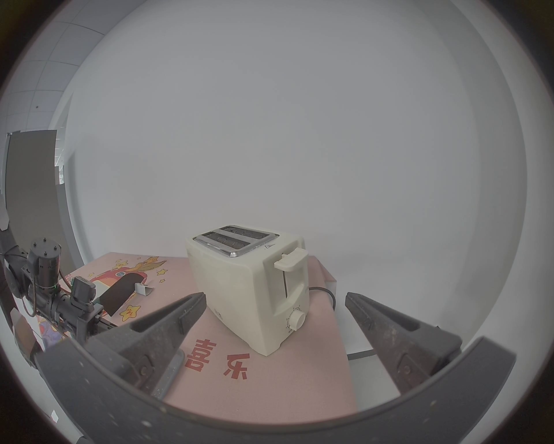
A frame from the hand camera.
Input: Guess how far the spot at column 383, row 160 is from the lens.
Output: 37.6cm, roughly.
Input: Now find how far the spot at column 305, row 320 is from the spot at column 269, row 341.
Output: 9.5cm or so.
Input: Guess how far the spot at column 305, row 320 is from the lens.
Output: That's 24.6cm.
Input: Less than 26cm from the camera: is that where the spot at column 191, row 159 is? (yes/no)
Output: No.
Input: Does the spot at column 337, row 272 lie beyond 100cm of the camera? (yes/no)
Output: No.
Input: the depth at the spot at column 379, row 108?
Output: 33.8cm.
